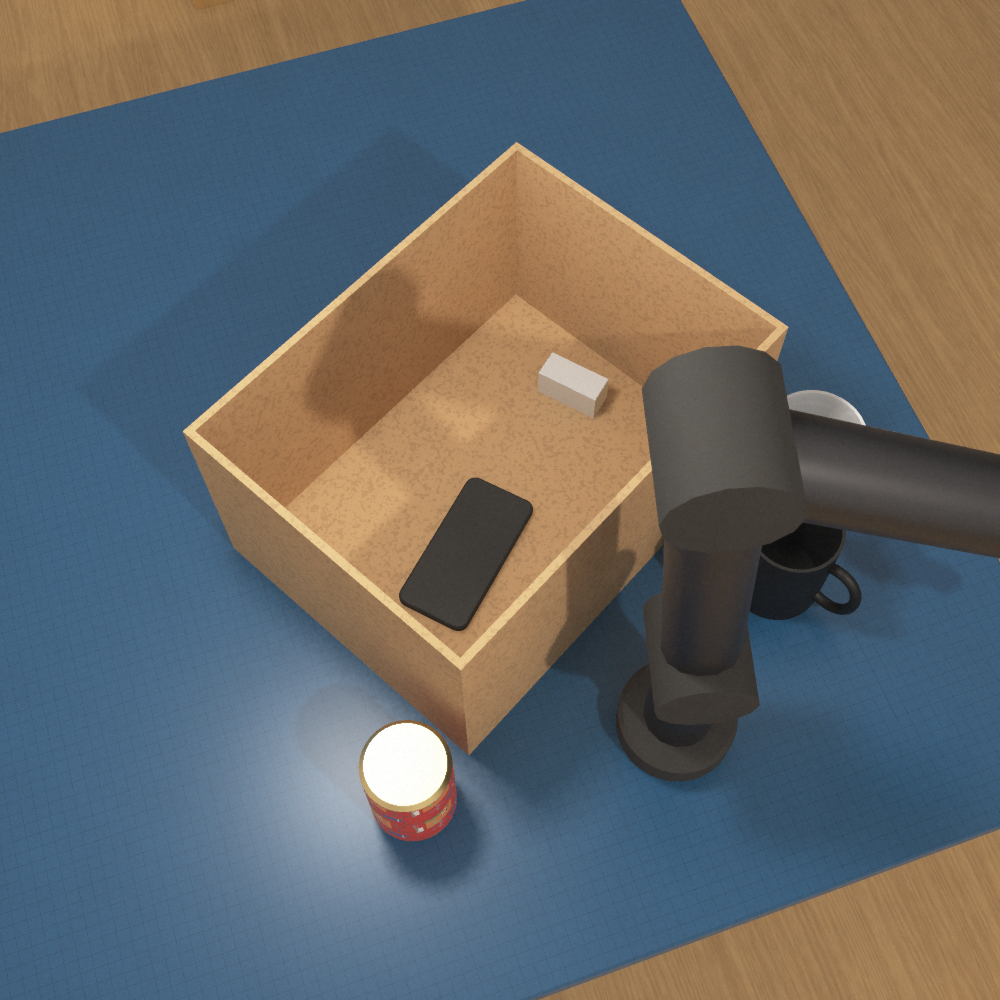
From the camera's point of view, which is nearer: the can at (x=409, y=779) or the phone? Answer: the can
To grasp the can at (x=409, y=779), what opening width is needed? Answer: 0.07m
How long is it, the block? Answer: 0.07m
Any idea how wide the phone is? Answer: 0.07m
